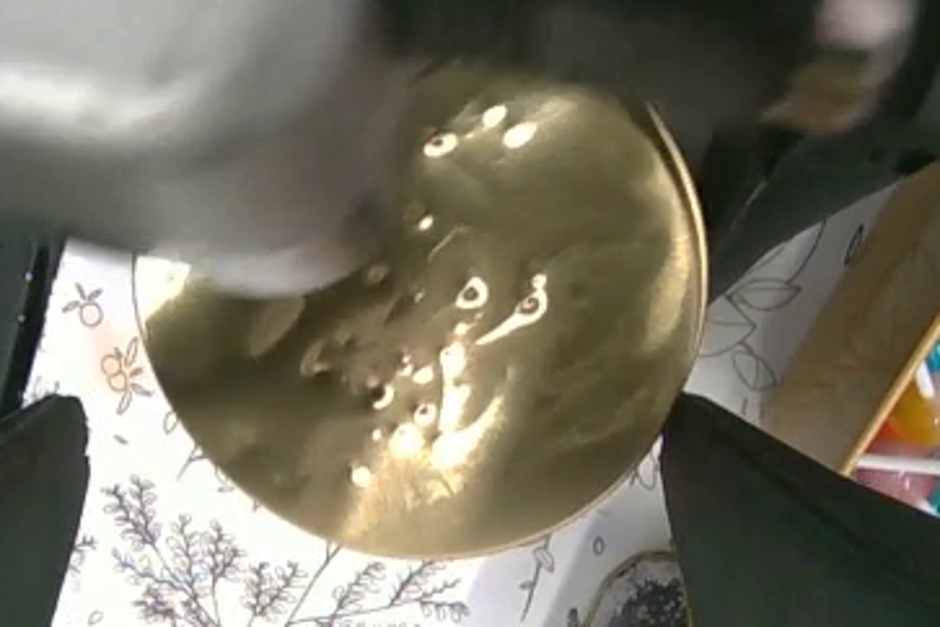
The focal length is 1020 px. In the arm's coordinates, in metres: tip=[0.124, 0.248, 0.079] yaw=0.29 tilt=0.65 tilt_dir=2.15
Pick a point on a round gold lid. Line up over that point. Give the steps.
Round gold lid: pixel (451, 400)
Going straight down, the gripper lands at: (372, 419)
Gap right in the image ≈ 0.012 m
Gap up in the image ≈ 0.005 m
Image right, in the arm's axes = (cos(yaw), sin(yaw)) = (cos(0.29), sin(0.29)) = (0.958, 0.286)
Image up, in the arm's axes = (-sin(yaw), cos(yaw)) = (-0.286, 0.958)
Move = gap right × image right + gap up × image up = 0.012 × (0.958, 0.286) + 0.005 × (-0.286, 0.958) = (0.010, 0.008) m
New position = tip + move = (0.124, 0.248) + (0.010, 0.008) = (0.134, 0.256) m
Length of the move = √(0.010² + 0.008²) = 0.013 m
Lined up to begin with (within 0.02 m)? 0.013 < 0.02, so yes
